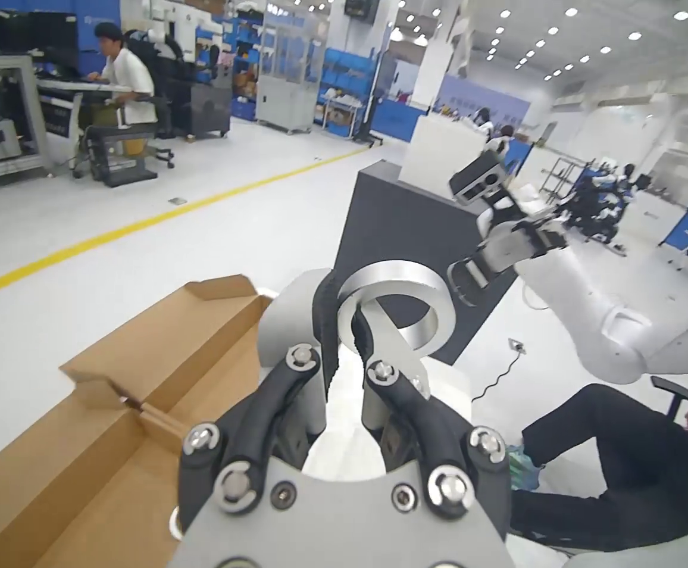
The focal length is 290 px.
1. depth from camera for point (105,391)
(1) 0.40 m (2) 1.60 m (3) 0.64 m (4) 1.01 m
1
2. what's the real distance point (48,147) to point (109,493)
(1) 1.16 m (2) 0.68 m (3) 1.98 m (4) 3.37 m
4
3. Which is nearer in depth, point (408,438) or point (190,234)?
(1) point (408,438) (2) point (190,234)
1
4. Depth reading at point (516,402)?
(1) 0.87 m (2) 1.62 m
2
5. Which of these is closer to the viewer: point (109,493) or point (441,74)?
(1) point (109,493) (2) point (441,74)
1
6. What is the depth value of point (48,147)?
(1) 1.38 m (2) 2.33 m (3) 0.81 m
2
